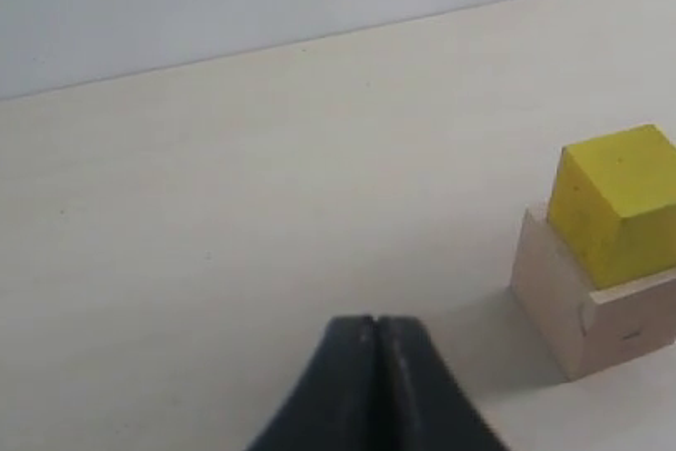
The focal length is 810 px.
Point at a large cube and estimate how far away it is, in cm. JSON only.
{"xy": [597, 329], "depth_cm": 47.4}
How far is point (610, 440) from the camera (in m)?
0.480
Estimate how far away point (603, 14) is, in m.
0.801
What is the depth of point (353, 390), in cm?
9.3
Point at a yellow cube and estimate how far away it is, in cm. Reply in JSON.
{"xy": [630, 206], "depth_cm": 42.4}
